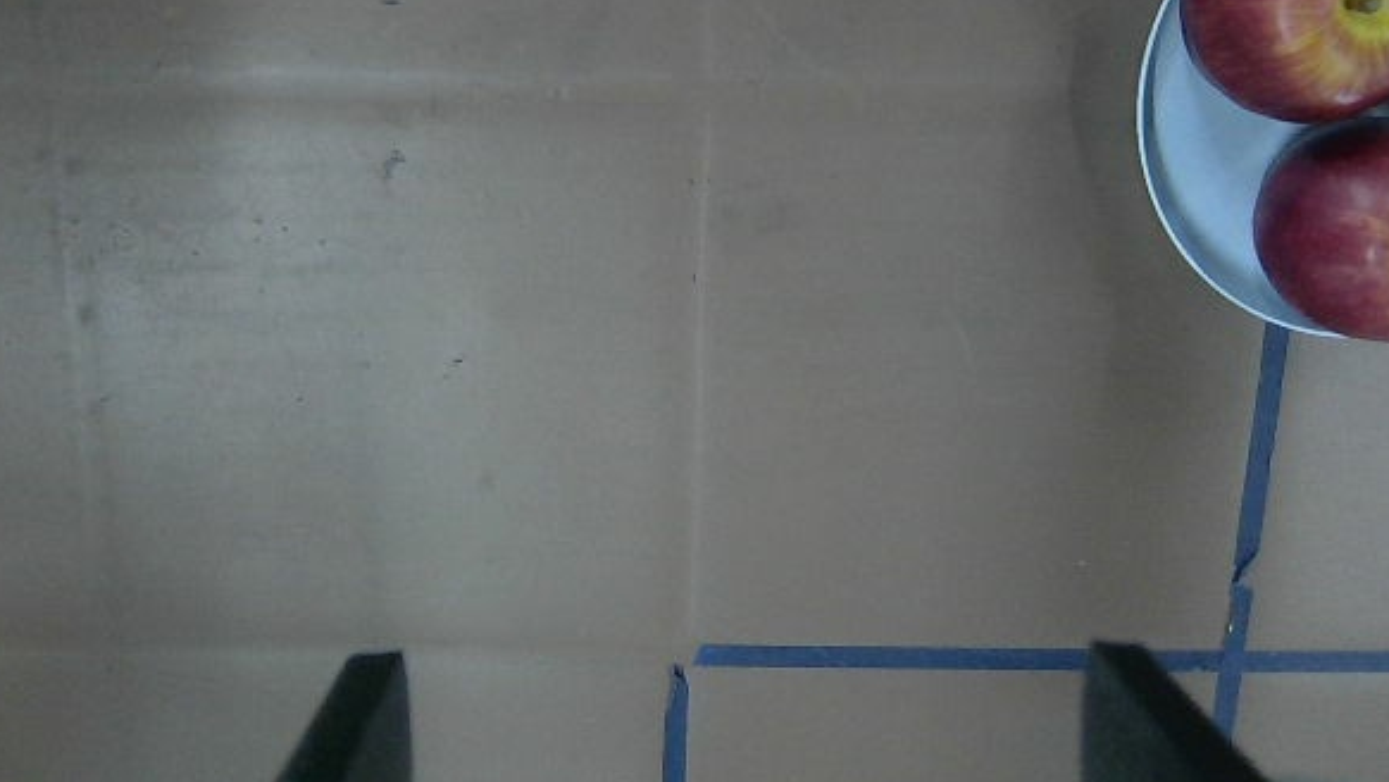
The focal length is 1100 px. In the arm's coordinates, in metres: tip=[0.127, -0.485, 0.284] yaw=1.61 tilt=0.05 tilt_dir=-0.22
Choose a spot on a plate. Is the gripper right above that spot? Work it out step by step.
Plate: pixel (1187, 213)
Going straight down, the gripper lands at: (699, 321)
Offset right in the image: about 0.187 m
Offset up in the image: about 0.042 m
Image right, in the arm's axes = (cos(yaw), sin(yaw)) = (cos(1.61), sin(1.61)) = (-0.039, 0.999)
Image up, in the arm's axes = (-sin(yaw), cos(yaw)) = (-0.999, -0.039)
Move = offset right * image right + offset up * image up = 0.187 * (-0.039, 0.999) + 0.042 * (-0.999, -0.039) = (-0.049, 0.185) m
New position = tip + move = (0.127, -0.485) + (-0.049, 0.185) = (0.078, -0.300) m
Length of the move = sqrt((-0.049)^2 + 0.185^2) = 0.191 m
Lined up (within 0.02 m)? 0.191 >= 0.02, so no
